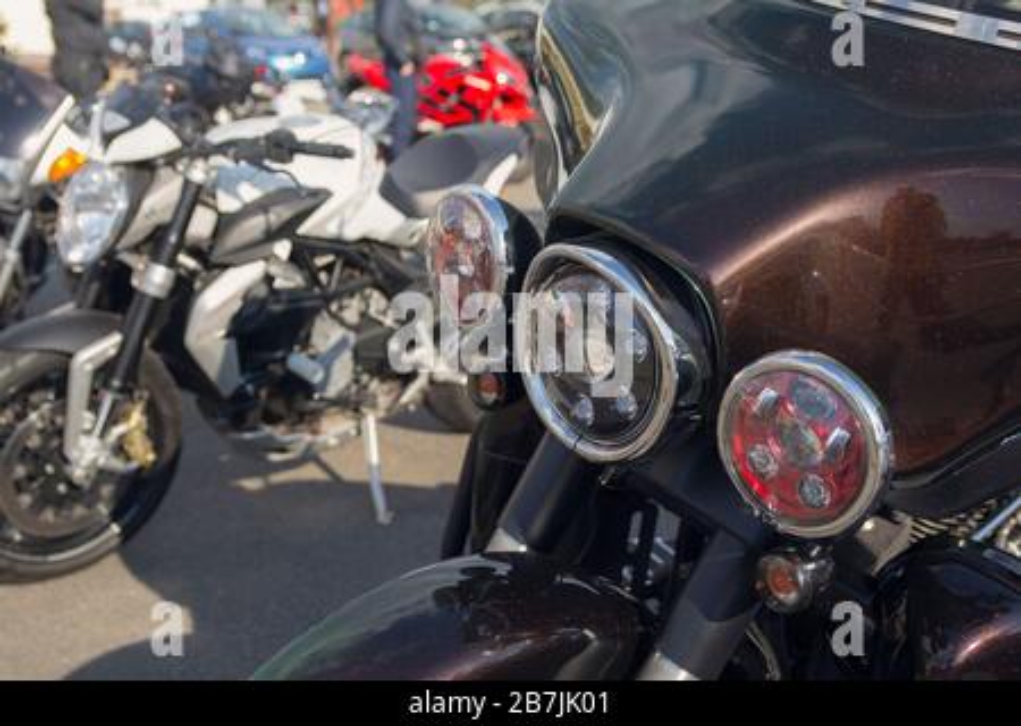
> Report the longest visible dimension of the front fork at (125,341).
It's about 0.68m long.
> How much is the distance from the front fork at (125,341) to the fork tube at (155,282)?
Estimated: 0.13m.
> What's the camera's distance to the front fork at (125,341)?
It's roughly 3.52m from the lens.
